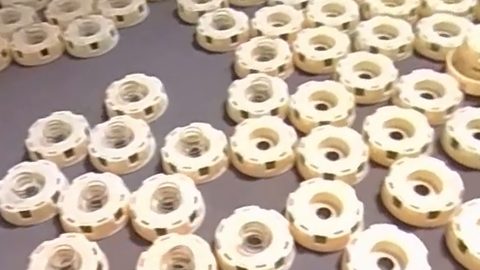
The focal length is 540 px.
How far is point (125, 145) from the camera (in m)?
0.550
